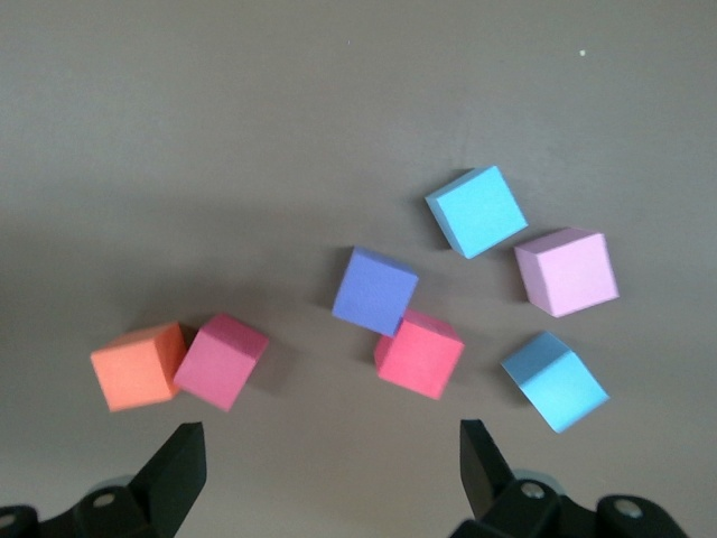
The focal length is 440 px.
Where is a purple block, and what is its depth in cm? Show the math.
Position in the image: (566, 269)
Endpoints: (525, 285), (608, 257)
Size in pixels = √((608 − 525)² + (285 − 257)²) = 88 px
Real size ≈ 7.8 cm
Distance = focal length × real size ÷ size in pixels = 440 × 7.8 ÷ 88 = 39.0 cm
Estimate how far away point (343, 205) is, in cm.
42.9
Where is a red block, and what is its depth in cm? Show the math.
Position in the image: (417, 359)
Endpoints: (403, 387), (431, 317)
Size in pixels = √((431 − 403)² + (387 − 317)²) = 75 px
Real size ≈ 7.2 cm
Distance = focal length × real size ÷ size in pixels = 440 × 7.2 ÷ 75 = 42.2 cm
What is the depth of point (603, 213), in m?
0.43
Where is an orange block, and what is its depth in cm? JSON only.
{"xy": [136, 367], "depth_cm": 40.0}
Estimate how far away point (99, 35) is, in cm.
40.1
